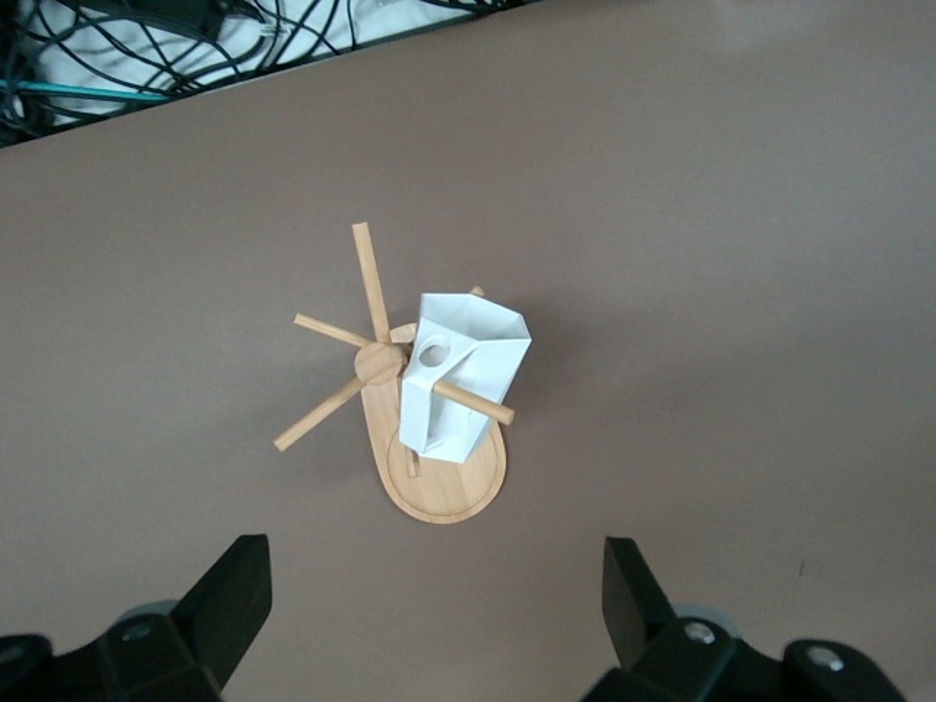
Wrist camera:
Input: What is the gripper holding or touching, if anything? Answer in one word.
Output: Nothing
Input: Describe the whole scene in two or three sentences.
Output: A wooden rack with several pegs and a rounded base stands on a plain brownish-grey surface, with a white angular cup on one of its pegs. Two black gripper fingers reach in from the bottom corners. A tangle of dark cables and one teal cable is visible at the top left.
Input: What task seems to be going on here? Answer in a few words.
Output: Hanging or removing a cup on a rack
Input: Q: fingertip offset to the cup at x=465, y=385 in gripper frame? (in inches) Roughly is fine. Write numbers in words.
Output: zero inches right, one inch up, eight inches forward
